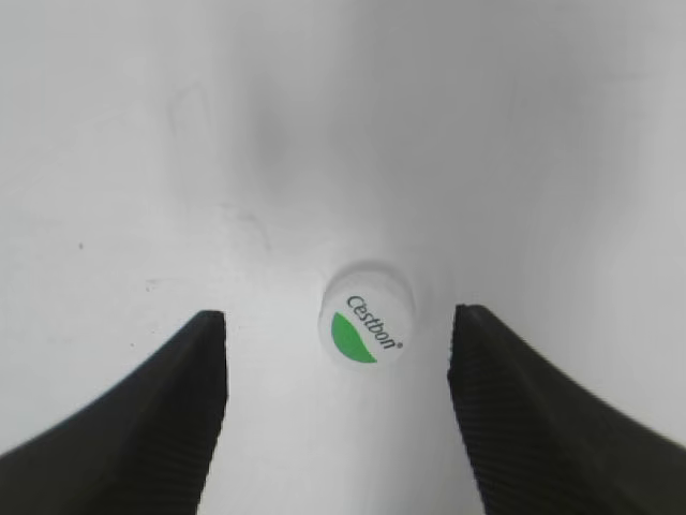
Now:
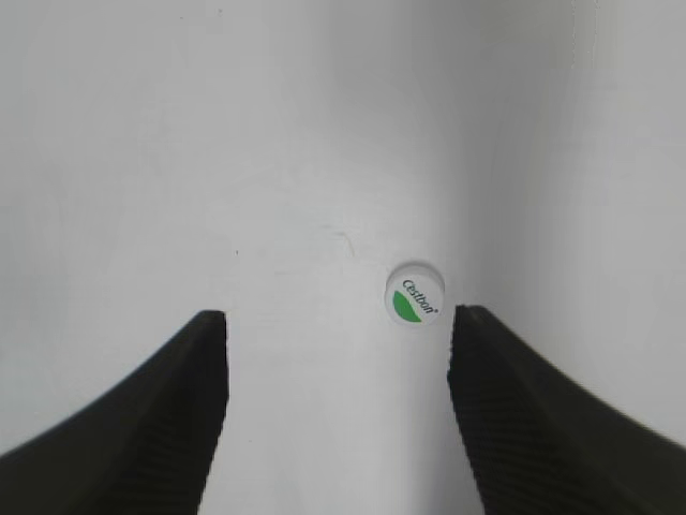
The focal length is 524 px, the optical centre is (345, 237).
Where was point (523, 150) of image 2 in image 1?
[544, 81]
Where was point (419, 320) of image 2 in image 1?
[373, 360]
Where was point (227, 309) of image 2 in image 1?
[68, 341]
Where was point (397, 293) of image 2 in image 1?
[337, 316]
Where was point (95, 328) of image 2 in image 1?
out of view
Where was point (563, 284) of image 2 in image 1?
[598, 301]
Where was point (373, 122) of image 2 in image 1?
[295, 30]
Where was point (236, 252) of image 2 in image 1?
[75, 250]
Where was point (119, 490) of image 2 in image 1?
on the gripper
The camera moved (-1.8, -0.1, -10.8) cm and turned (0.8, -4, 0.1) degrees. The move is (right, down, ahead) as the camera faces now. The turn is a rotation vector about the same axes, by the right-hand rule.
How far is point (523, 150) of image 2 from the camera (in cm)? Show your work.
In image 1: (544, 81)
Lens distortion: small
Without the rotation = (544, 81) rotated by (-0.8, 4, -0.1) degrees = (586, 84)
Disparity in y = 84 - 150 = -66 px
Pixels from centre = 84 - 237 = -153 px
Depth = (focal length · move down - pixels from centre · move ahead) / disparity = (524 · (-0.1) - (-153) · (-10.8)) / (-66) = (-52.4 - 1652.4) / (-66) = -1704.8 / (-66) = 25.8 cm
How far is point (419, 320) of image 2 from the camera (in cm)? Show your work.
In image 1: (373, 360)
Lens distortion: small
Without the rotation = (373, 360) rotated by (-0.8, 4, -0.1) degrees = (410, 368)
Disparity in y = 368 - 320 = 48 px
Pixels from centre = 368 - 237 = 131 px
Depth = (focal length · move down - pixels from centre · move ahead) / disparity = (524 · (-0.1) - 131 · (-10.8)) / 48 = (-52.4 - (-1414.8)) / 48 = 1362.4 / 48 = 28.4 cm
